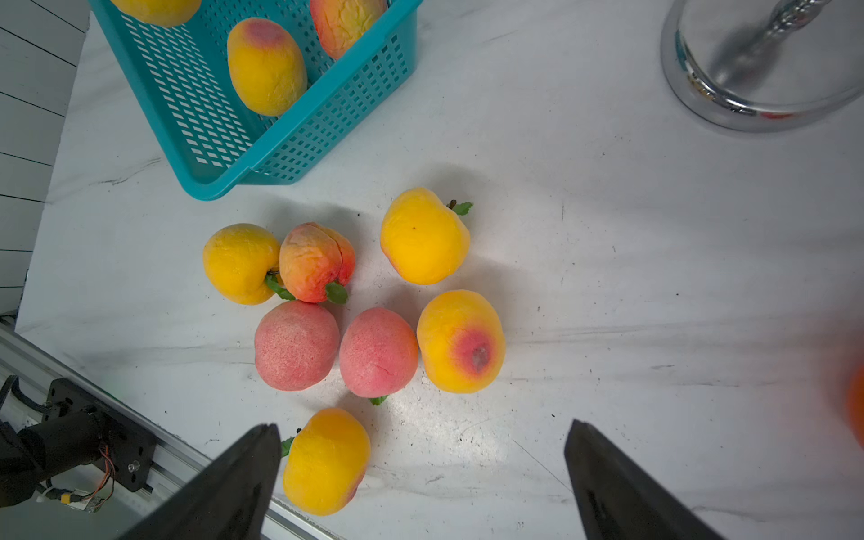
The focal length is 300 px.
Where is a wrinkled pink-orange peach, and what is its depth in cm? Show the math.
Pixel: (316, 254)
Endpoints: (301, 300), (328, 229)
Size in pixels = √((328 - 301)² + (300 - 229)²) = 76 px
Physical size ≈ 6.8 cm
Distance = focal length · physical size / size in pixels = 300 · 6.8 / 76 = 26.8 cm
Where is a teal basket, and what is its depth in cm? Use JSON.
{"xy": [226, 147], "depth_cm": 31.4}
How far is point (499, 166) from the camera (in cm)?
29.4
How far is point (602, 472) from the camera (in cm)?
8.1
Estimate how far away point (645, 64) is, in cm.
26.5
